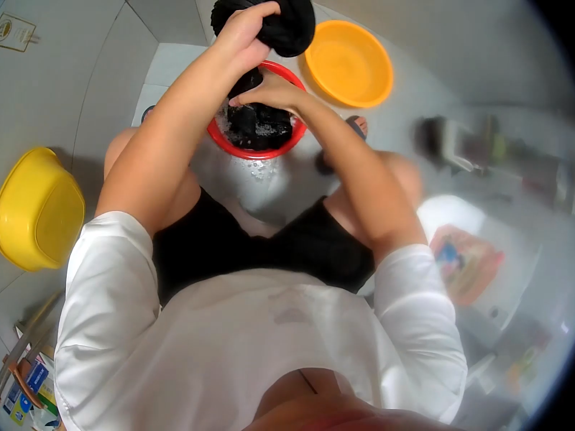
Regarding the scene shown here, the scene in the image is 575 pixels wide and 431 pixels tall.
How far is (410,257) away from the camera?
0.879ft

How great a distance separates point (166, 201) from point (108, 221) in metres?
0.090

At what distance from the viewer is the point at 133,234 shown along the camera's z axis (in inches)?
8.14

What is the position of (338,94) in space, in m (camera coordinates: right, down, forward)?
(0.206, -0.453, 0.732)

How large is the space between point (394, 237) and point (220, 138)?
0.615 metres

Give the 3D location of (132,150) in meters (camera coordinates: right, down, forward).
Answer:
(-0.177, -0.076, 0.202)

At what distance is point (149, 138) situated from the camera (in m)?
0.203

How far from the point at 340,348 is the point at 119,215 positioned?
0.997ft

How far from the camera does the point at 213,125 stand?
0.690 meters

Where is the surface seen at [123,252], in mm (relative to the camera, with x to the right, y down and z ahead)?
(-175, 42, 189)

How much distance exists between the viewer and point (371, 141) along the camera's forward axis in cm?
95.4

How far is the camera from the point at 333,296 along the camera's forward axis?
0.313 m

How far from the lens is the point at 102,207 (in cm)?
20.4

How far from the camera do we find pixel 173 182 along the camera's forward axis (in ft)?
0.844

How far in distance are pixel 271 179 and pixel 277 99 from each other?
544 millimetres

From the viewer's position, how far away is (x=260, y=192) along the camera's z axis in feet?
2.891
